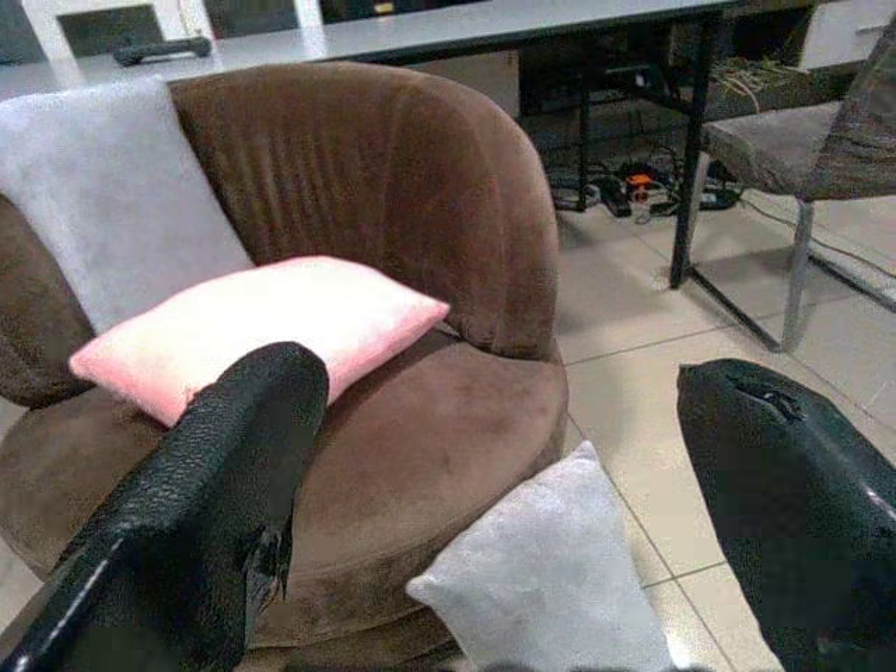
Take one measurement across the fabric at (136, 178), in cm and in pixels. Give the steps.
True span: about 23.1 cm
Endpoints: (34, 228), (192, 152)
Apparent span = sqrt((192 - 34)^2 + (228 - 152)^2) = 175 px
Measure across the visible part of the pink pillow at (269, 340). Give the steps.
True span: about 42.4 cm
Endpoints: (93, 381), (438, 301)
Apparent span = sqrt((438 - 93)^2 + (381 - 301)^2) = 354 px
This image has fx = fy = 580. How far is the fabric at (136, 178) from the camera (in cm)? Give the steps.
Distance from the camera = focal length * true span / apparent span = 580 * 23.1 / 175 = 76.6 cm
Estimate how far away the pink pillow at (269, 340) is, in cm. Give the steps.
Distance from the camera = focal length * true span / apparent span = 580 * 42.4 / 354 = 69.5 cm
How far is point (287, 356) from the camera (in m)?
0.093
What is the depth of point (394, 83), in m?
0.904
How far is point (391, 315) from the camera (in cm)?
75.8
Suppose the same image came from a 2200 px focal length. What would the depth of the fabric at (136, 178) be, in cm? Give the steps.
Distance from the camera = focal length * true span / apparent span = 2200 * 23.1 / 175 = 290.4 cm
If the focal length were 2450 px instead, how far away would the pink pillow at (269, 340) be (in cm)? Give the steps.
Distance from the camera = focal length * true span / apparent span = 2450 * 42.4 / 354 = 293.4 cm
